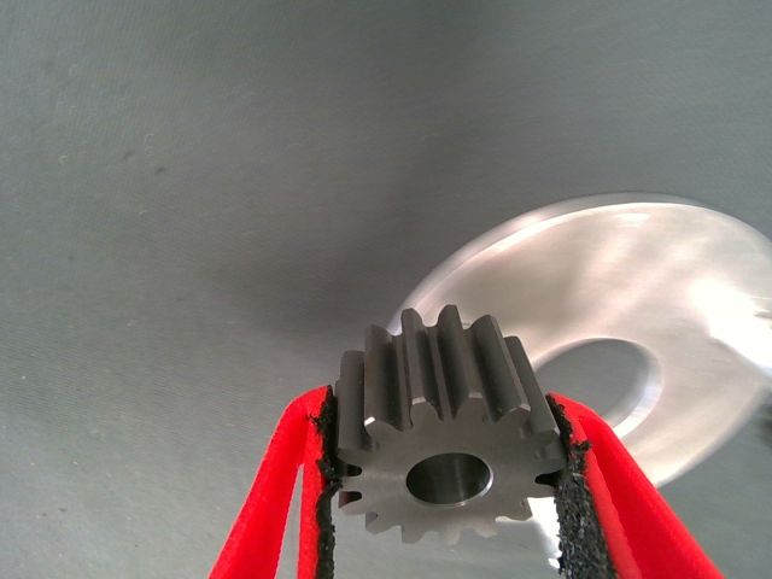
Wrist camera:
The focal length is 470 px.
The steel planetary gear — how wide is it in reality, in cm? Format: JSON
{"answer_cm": 3.6}
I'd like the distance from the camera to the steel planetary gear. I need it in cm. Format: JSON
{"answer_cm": 7.7}
